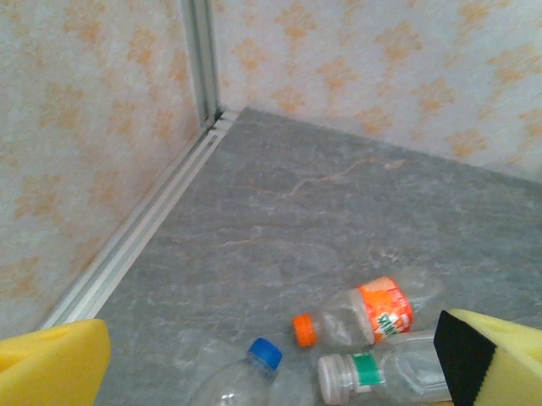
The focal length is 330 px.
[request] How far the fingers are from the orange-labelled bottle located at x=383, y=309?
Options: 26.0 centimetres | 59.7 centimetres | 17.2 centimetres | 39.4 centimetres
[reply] 26.0 centimetres
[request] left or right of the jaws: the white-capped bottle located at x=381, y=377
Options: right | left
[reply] right
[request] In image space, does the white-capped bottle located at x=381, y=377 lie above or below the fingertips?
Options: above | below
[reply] below
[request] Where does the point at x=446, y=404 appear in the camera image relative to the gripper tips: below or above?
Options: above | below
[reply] below
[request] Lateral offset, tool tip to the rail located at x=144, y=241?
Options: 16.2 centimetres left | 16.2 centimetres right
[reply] 16.2 centimetres left
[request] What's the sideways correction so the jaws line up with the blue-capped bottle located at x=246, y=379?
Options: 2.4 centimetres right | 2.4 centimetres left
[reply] 2.4 centimetres left
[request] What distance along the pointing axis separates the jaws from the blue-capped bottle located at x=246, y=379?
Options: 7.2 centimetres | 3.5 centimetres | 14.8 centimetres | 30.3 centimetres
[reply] 14.8 centimetres
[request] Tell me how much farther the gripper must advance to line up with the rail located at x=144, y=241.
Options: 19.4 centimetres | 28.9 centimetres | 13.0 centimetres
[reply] 28.9 centimetres
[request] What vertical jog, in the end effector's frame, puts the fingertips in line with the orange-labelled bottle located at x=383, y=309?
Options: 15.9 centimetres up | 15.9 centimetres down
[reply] 15.9 centimetres down
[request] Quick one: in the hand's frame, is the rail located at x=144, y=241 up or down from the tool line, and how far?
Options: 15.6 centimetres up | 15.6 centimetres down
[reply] 15.6 centimetres down
